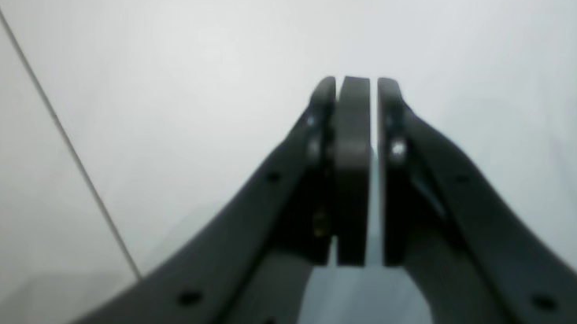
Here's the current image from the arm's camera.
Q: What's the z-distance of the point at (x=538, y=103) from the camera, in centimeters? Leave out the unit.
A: 19.4
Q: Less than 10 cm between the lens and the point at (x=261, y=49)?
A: no
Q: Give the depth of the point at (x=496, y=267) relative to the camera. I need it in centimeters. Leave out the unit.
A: 5.8
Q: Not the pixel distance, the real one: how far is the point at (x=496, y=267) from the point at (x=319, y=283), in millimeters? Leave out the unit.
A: 143
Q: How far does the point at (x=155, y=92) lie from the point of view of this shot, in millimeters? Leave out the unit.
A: 189
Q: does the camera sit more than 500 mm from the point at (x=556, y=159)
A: no
